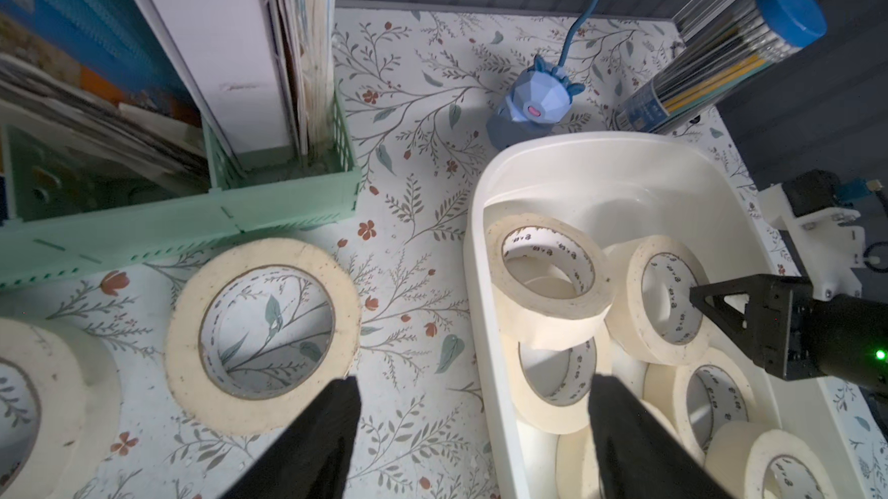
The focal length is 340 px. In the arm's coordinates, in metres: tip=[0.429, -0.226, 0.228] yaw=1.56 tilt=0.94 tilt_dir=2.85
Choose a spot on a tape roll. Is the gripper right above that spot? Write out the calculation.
Tape roll: at (238, 409)
Where the gripper would land: (377, 372)
Error right in the picture ≈ -0.087 m
Error up in the picture ≈ -0.018 m
Picture right, in the arm's axes = (cos(yaw), sin(yaw)) = (cos(1.56), sin(1.56)) = (0.011, 1.000)
Picture up, in the arm's axes = (-sin(yaw), cos(yaw)) = (-1.000, 0.011)
Move = error right · picture right + error up · picture up = -0.087 · (0.011, 1.000) + (-0.018) · (-1.000, 0.011) = (0.017, -0.087) m
New position = tip + move = (0.429, -0.226) + (0.017, -0.087) = (0.446, -0.313) m
Distance to move = √(0.017² + (-0.087)²) = 0.089 m
Lined up (within 0.02 m)? 0.089 ≥ 0.02, so no
